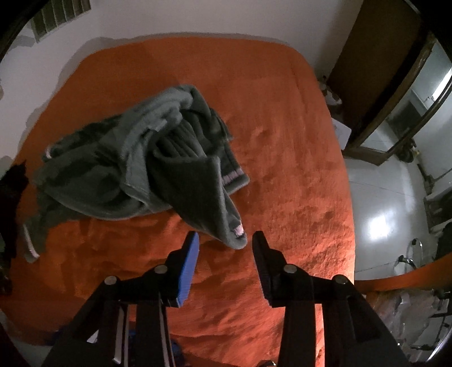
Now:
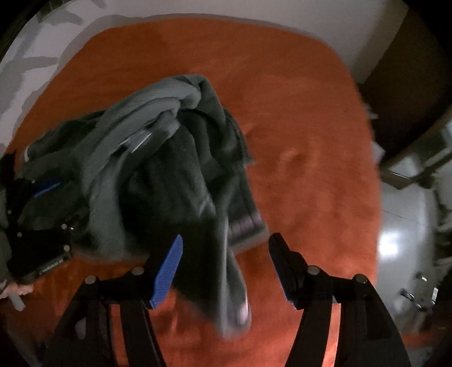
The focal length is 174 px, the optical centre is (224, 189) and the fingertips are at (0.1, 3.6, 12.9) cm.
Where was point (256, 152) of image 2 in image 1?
[234, 131]
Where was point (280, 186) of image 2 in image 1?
[254, 151]
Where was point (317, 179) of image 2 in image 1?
[282, 144]
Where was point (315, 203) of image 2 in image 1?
[283, 160]
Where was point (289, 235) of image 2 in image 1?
[265, 181]
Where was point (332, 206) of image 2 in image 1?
[297, 161]
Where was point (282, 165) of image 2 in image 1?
[254, 138]
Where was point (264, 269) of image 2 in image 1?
[249, 204]
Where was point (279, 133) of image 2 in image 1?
[250, 118]
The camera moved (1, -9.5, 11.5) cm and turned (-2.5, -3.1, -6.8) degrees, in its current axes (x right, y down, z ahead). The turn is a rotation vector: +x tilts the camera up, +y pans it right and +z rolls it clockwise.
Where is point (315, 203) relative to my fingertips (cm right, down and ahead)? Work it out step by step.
In image 1: (283, 160)
Lens distortion: too large to triangulate
Depth by eye: about 28.1 cm
Right of the camera: about 16.3 cm
Down from the camera: about 2.6 cm
Offset = (right, down, depth) - fingertips = (16.3, 2.6, 28.1) - (0.1, 3.6, 12.9) = (16.2, -1.0, 15.2) cm
Between the fingers? no
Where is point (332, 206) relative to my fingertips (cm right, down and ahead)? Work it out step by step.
In image 1: (297, 161)
Lens distortion: too large to triangulate
Depth by eye: about 28.0 cm
Right of the camera: about 20.2 cm
Down from the camera: about 3.2 cm
Offset = (right, down, depth) - fingertips = (20.2, 3.2, 28.0) - (0.1, 3.6, 12.9) = (20.1, -0.4, 15.1) cm
Between the fingers? no
